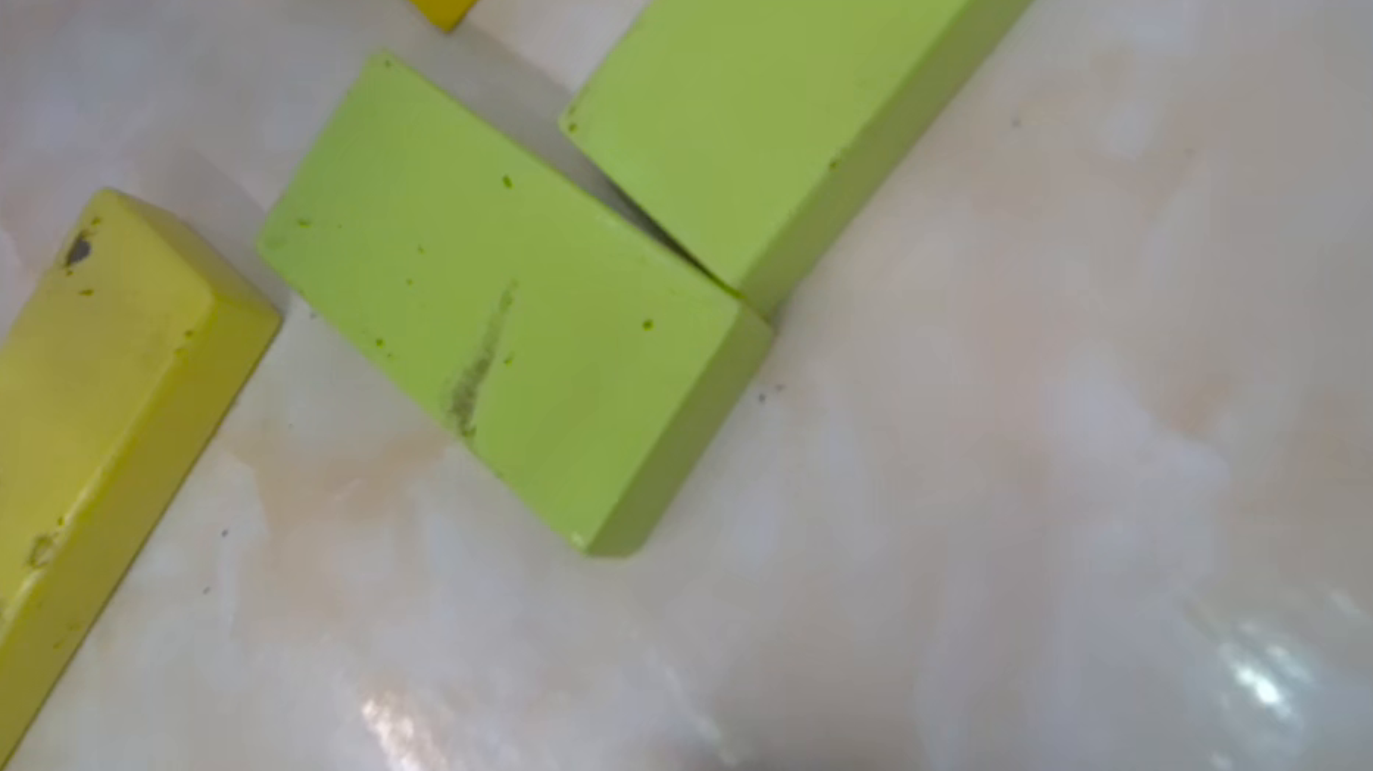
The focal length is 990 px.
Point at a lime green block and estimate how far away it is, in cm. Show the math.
Location: (542, 325)
Endpoints: (429, 410), (582, 191)
Size in the image = √((582 − 429)² + (410 − 191)²) = 267 px
Physical size ≈ 2.9 cm
Depth = focal length × physical size ÷ size in the image = 990 × 2.9 ÷ 267 = 10.8 cm
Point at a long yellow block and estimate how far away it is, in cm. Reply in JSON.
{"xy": [130, 350], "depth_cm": 13.1}
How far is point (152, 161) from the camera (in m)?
0.157
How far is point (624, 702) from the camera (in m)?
0.112
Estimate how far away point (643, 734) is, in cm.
11.0
